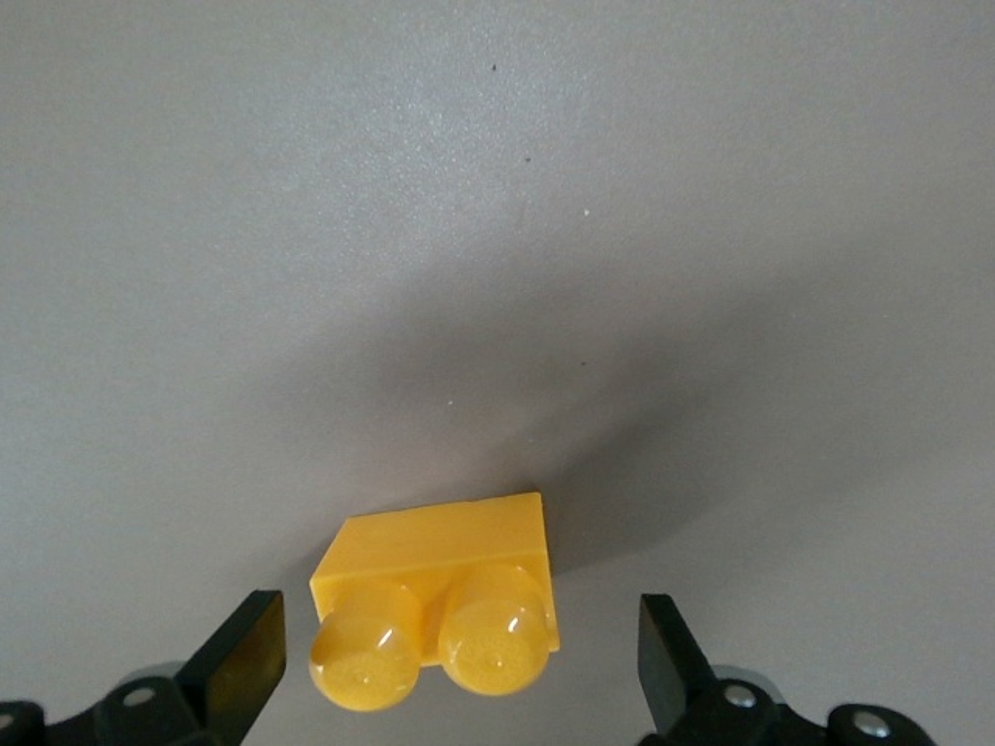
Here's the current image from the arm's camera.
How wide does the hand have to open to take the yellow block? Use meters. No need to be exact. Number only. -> 0.06
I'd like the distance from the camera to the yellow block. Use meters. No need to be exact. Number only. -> 0.15
